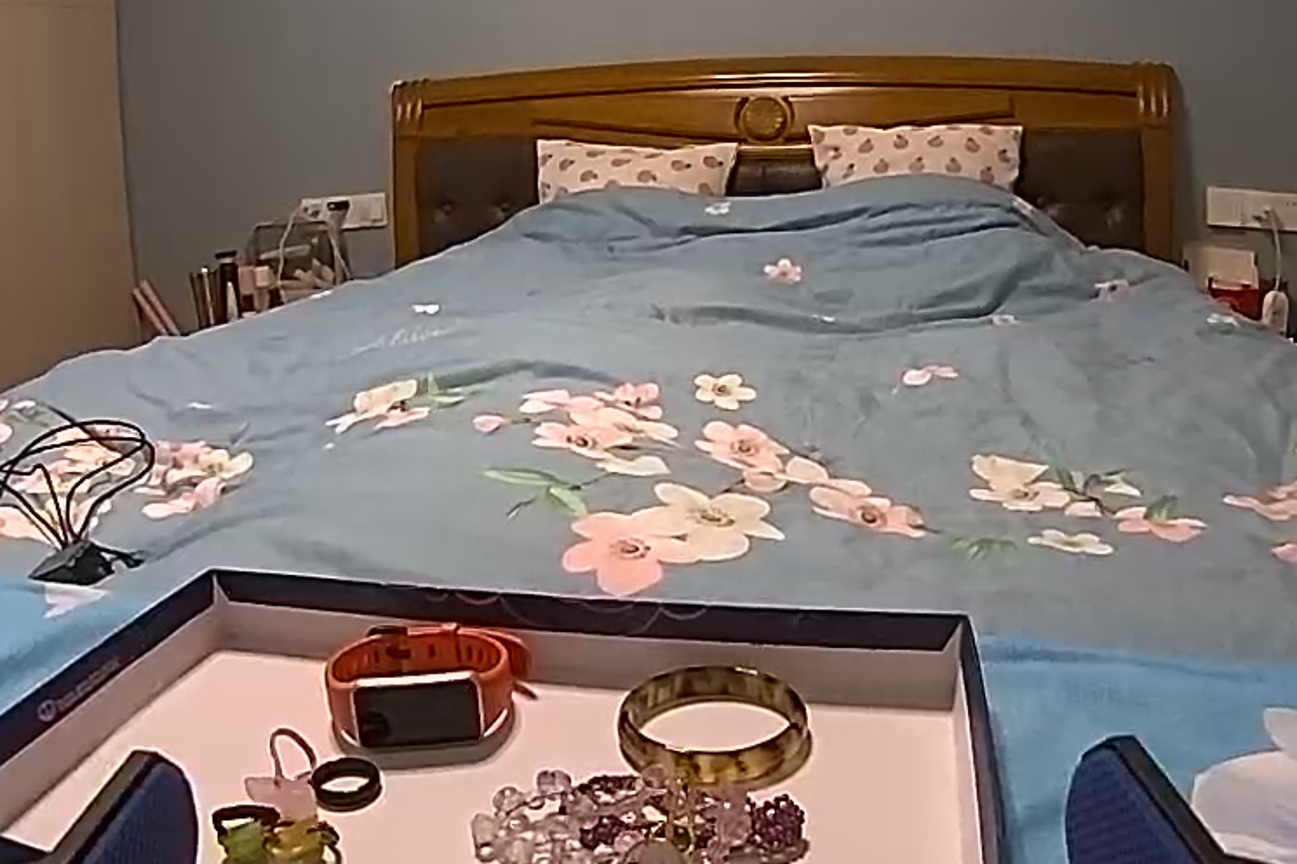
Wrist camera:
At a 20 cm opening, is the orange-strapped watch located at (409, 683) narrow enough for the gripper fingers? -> Yes.
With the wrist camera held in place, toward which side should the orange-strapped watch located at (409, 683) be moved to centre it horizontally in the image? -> Right.
